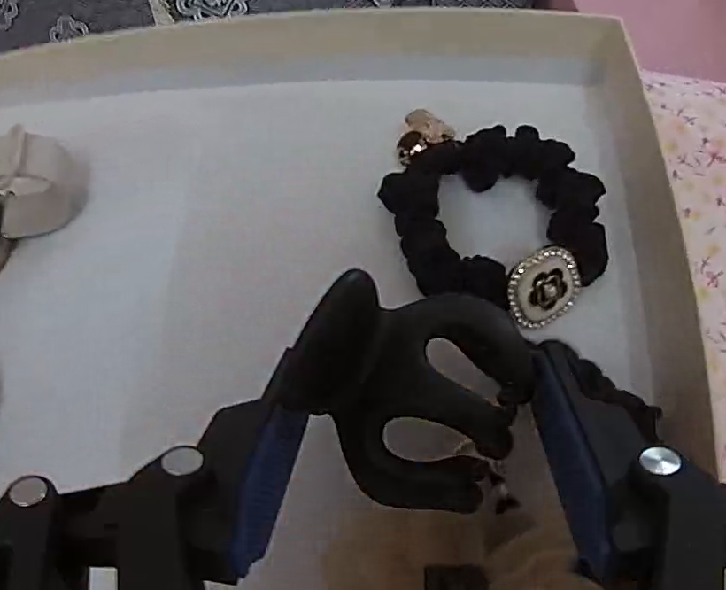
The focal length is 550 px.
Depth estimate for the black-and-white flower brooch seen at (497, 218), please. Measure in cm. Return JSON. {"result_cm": 16.5}
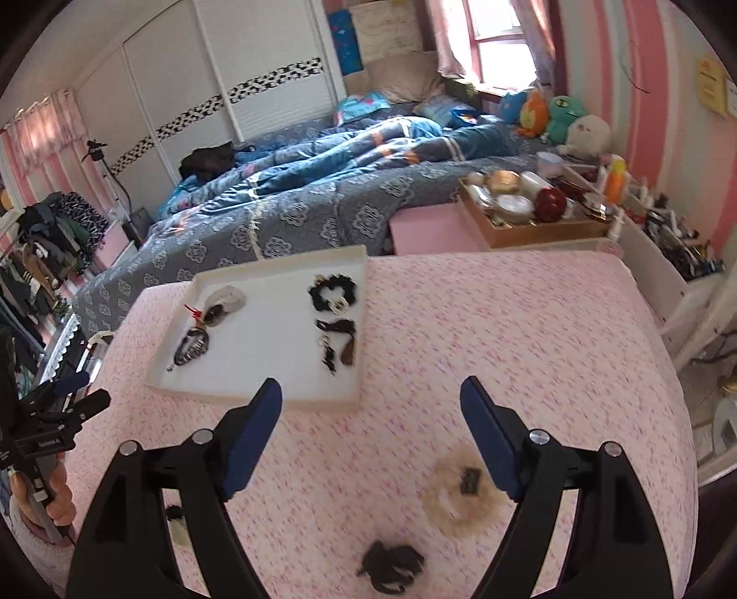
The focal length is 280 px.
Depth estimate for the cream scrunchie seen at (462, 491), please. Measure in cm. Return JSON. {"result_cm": 19.4}
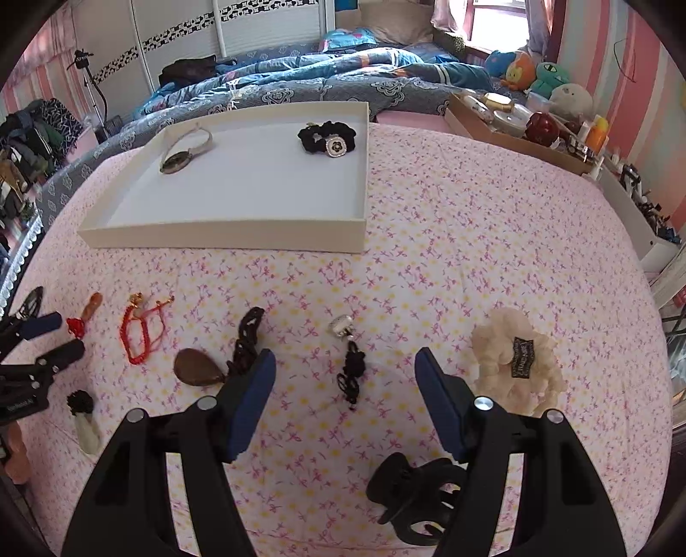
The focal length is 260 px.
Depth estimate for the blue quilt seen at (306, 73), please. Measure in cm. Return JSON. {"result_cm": 90.6}
